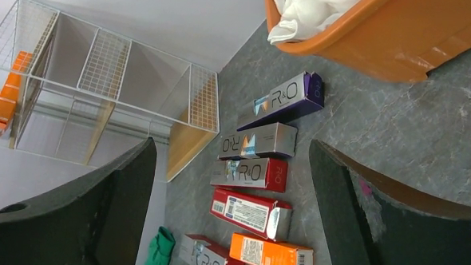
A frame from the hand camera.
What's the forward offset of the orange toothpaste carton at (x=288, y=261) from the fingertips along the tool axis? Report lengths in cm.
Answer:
The orange toothpaste carton at (x=288, y=261) is 2.4 cm ahead.
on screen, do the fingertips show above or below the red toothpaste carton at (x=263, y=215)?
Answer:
In the picture, the fingertips are above the red toothpaste carton at (x=263, y=215).
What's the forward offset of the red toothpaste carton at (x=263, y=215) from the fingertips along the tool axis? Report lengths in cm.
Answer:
The red toothpaste carton at (x=263, y=215) is 9.2 cm ahead.
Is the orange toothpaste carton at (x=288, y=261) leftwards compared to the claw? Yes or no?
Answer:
No.
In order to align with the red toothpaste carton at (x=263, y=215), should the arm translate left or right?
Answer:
From what I can see, right.
